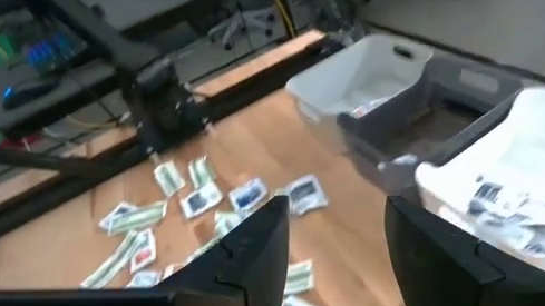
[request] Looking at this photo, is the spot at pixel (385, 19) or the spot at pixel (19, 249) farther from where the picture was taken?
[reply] The spot at pixel (385, 19).
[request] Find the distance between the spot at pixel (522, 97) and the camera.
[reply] About 37.0 cm.
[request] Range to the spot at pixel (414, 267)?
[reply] About 8.1 cm.
